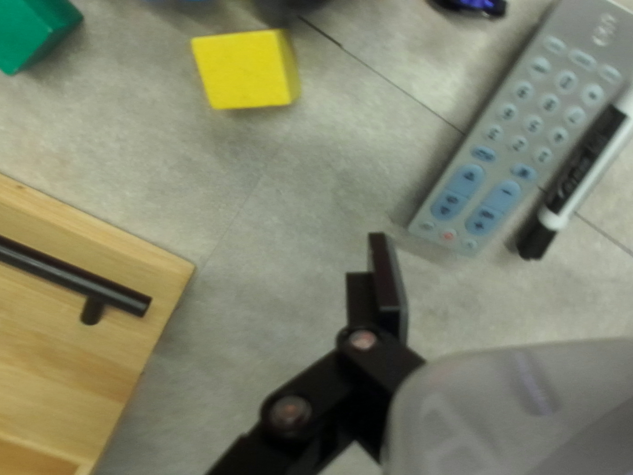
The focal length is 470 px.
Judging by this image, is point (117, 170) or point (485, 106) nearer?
point (485, 106)

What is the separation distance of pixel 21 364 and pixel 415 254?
230 mm

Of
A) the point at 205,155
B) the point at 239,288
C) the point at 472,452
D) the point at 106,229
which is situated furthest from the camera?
the point at 239,288

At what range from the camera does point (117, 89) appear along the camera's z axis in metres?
0.275

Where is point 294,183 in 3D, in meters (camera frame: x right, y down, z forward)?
(-0.013, -0.034, 0.296)

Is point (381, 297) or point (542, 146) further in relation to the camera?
point (542, 146)

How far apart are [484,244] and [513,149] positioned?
0.220ft

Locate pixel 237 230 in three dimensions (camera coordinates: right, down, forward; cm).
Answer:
(-5.3, -0.5, 32.7)

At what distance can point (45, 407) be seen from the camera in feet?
0.774

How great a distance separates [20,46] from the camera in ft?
0.780

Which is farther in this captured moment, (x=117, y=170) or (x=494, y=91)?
(x=117, y=170)

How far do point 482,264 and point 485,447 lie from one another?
26.5 cm

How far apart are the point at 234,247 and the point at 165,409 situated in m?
0.238

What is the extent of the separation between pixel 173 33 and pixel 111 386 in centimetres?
18.6

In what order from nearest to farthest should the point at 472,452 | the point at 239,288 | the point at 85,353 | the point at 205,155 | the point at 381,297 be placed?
the point at 472,452 → the point at 381,297 → the point at 85,353 → the point at 205,155 → the point at 239,288

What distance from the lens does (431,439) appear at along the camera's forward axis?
0.222ft

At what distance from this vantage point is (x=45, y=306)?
269 millimetres

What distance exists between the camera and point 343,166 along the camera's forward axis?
0.929 ft

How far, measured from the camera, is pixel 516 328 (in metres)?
0.348

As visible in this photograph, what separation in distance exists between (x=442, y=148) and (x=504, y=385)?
210 millimetres

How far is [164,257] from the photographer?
333mm

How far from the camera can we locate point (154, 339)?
289mm

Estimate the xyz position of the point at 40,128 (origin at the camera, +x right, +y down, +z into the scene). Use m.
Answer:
(-0.165, -0.065, 0.299)
